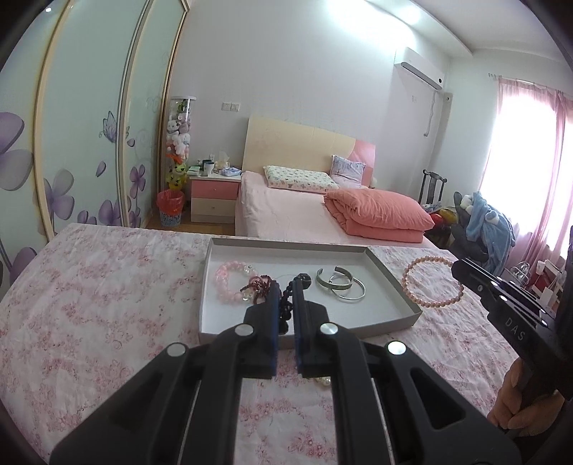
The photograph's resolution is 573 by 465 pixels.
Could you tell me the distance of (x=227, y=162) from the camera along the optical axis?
2.006 meters

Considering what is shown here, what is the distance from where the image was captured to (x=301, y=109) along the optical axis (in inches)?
79.59

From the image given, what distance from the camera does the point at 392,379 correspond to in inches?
2.10

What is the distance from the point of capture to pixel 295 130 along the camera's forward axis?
206.7cm

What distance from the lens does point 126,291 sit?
0.844 ft

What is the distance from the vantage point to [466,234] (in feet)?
5.055

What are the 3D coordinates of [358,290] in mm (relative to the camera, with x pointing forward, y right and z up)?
(370, 130, -103)

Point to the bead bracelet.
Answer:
(229, 283)

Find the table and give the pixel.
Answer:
(90, 304)

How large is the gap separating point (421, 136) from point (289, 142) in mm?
1949

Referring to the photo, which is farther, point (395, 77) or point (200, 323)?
point (395, 77)

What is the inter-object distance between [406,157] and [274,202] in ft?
7.042

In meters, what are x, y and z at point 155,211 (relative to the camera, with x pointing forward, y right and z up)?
(1.978, -1.332, 0.231)

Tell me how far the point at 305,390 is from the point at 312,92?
2414 mm

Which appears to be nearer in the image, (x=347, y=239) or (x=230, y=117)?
(x=347, y=239)

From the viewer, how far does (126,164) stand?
1194 millimetres

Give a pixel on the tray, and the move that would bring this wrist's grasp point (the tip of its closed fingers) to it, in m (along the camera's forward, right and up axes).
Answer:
(394,283), offset (0.235, 0.202, -0.057)

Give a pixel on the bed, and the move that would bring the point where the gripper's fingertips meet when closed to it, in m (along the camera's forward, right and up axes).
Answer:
(287, 211), offset (1.319, 0.010, 0.180)

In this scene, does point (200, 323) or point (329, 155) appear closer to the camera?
point (200, 323)

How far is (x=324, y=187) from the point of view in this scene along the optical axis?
6.329ft

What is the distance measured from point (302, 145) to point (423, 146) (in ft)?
6.157
